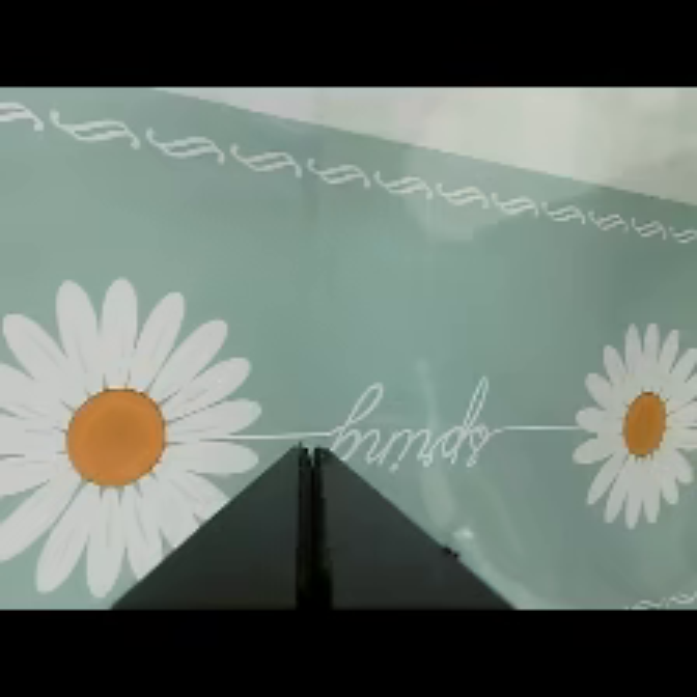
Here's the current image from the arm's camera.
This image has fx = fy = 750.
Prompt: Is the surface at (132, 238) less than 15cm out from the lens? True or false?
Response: false

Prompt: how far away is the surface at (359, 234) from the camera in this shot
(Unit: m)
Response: 0.339

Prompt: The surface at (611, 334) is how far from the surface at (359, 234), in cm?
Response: 18.2

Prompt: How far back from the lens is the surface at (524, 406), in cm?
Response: 40.3

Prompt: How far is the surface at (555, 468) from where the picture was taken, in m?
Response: 0.420

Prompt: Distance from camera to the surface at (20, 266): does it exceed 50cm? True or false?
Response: false

